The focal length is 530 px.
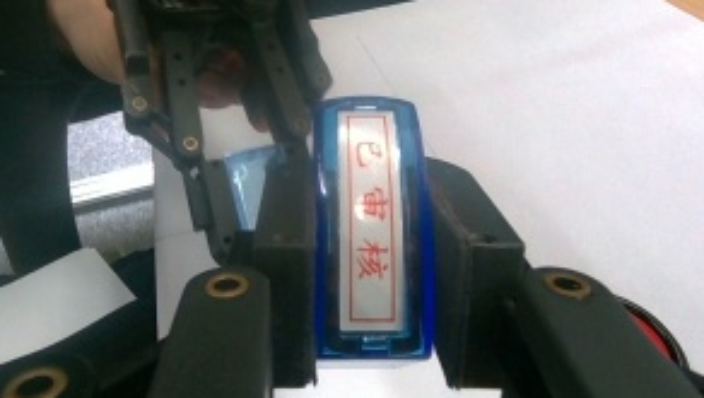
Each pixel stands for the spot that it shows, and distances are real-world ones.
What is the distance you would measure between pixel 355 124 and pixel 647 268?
0.888 ft

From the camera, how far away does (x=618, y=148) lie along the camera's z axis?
0.375 metres

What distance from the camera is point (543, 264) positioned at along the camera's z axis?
310 millimetres

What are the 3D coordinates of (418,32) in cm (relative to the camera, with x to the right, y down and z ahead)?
(6.3, -15.9, 49.8)

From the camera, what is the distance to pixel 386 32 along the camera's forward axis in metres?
0.501

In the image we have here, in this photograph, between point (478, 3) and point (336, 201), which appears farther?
point (478, 3)

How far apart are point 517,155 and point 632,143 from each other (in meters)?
0.082

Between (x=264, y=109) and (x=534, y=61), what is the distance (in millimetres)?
318

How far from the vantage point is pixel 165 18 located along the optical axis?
0.184 m

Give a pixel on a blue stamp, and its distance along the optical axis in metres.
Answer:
(370, 230), 0.089 metres

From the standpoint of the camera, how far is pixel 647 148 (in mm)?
374

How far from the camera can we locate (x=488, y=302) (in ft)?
0.256

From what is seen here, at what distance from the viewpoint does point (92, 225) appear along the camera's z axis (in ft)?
4.083

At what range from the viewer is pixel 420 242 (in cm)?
8.9

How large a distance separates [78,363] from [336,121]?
57 millimetres

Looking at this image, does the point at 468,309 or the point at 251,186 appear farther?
the point at 251,186

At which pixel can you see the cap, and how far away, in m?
(244, 174), 0.183 m

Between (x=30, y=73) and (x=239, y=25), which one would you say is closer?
(x=239, y=25)

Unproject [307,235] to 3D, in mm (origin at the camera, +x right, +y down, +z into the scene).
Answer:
(-7, 5, 78)
